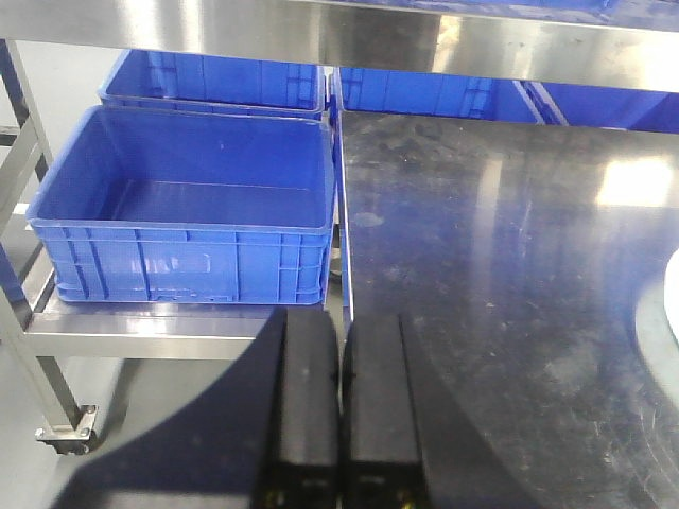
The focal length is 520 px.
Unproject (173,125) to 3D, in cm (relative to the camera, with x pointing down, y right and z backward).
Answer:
(-18.9, -27.8, -95.7)

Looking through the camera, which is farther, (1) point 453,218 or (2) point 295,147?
(2) point 295,147

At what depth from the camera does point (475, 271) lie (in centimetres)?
38.2

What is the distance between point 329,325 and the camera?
111 mm

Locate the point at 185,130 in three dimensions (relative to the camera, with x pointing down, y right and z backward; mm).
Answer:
(-181, -260, -967)

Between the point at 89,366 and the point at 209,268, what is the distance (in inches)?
19.31

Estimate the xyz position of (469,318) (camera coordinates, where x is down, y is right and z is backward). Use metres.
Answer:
(0.060, 0.095, -0.348)

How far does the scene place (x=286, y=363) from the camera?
9.8 centimetres

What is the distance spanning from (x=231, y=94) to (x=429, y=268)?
93.6cm

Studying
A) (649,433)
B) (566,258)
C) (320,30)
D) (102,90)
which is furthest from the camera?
(102,90)

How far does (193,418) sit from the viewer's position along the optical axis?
0.08 m

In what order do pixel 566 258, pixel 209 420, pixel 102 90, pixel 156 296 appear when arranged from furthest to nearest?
pixel 102 90, pixel 156 296, pixel 566 258, pixel 209 420

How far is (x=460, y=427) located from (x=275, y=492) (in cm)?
3.0

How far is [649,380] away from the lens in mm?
325

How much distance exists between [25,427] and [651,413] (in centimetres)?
107.1

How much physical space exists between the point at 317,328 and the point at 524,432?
231mm

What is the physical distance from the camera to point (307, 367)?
0.322 ft

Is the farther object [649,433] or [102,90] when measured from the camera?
[102,90]

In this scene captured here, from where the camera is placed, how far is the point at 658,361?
33.6 cm

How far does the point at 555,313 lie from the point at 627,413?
7.6 cm

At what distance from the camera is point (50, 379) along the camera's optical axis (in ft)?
2.76

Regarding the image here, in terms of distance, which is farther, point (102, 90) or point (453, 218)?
point (102, 90)

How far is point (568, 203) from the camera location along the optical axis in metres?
0.46
